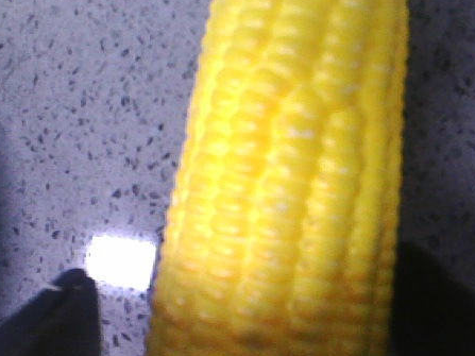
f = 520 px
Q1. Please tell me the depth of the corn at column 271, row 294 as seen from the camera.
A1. 0.090 meters.

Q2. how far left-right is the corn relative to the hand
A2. Right by 0.003 meters.

